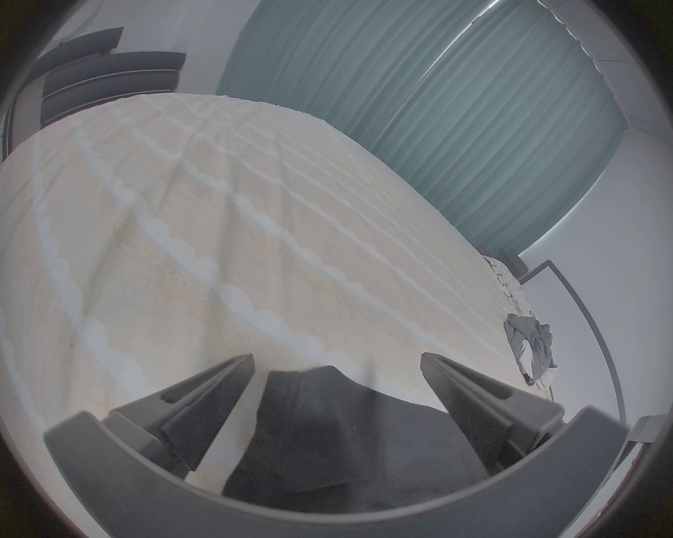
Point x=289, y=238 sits 17.0cm from the camera.
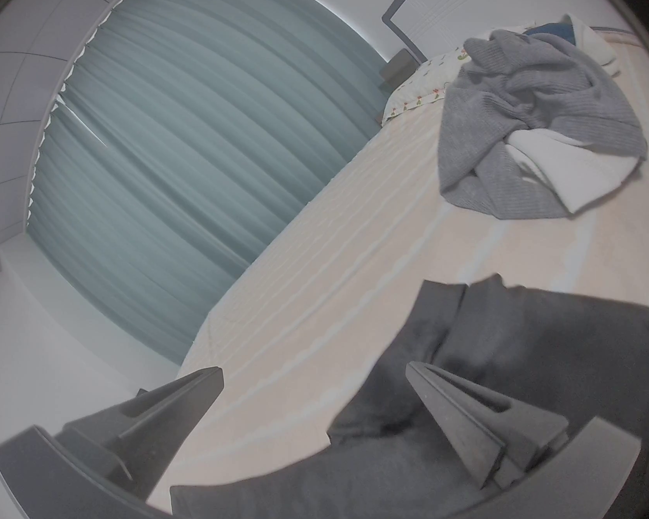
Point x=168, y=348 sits 163.5cm from the camera.
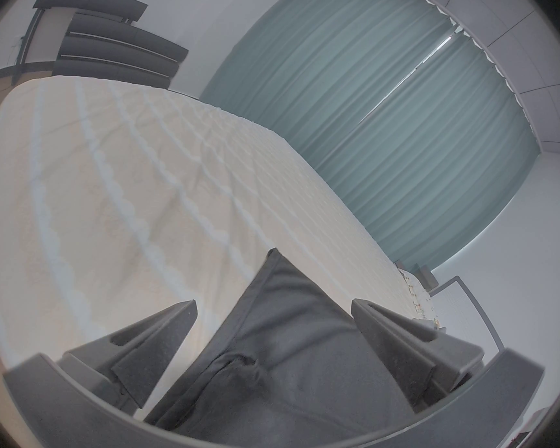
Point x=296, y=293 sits 22.9cm from the camera.
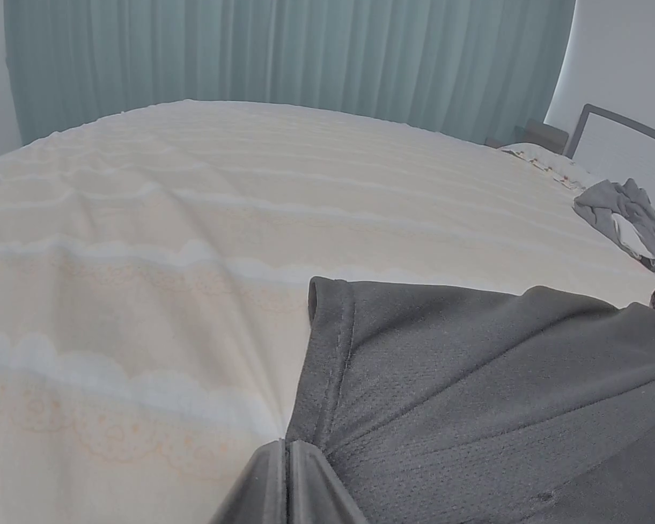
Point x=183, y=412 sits 7.1cm from the camera.
